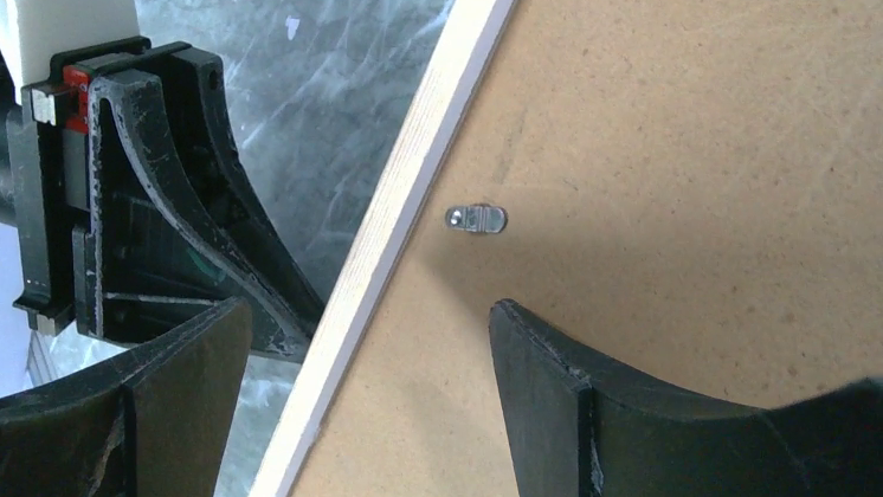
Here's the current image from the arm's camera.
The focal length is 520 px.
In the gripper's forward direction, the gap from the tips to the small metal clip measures 2.8 centimeters.
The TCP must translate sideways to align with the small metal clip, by 3.2 centimeters to the right.
